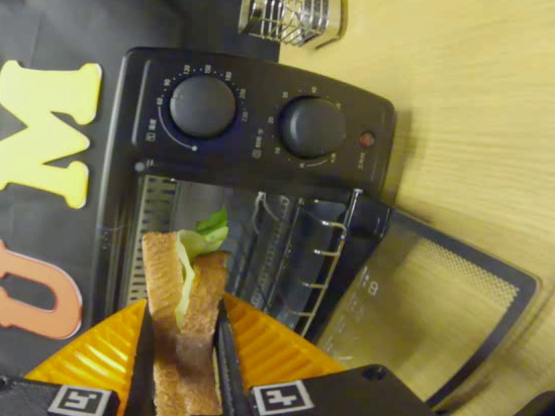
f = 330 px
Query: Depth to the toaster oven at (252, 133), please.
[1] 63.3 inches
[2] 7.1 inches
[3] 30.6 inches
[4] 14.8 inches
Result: [2]
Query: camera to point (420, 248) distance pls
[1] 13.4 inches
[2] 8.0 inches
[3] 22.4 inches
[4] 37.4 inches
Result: [2]
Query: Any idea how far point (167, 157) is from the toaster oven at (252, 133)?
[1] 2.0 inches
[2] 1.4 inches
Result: [1]
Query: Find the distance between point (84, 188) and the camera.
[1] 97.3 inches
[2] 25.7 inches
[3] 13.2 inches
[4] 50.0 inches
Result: [2]
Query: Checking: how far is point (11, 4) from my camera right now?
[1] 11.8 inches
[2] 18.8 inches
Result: [2]
